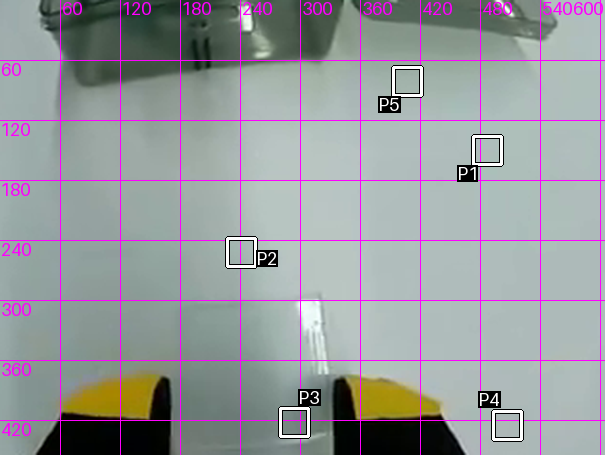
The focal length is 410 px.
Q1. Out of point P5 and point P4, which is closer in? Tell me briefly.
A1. Point P4 is in front.

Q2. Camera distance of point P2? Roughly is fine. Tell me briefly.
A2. I'd say 136 mm.

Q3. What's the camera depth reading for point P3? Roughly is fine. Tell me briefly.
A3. Close to 120 mm.

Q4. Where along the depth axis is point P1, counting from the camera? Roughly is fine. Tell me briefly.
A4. Around 164 mm.

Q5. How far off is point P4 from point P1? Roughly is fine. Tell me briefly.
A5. I get 113 mm.

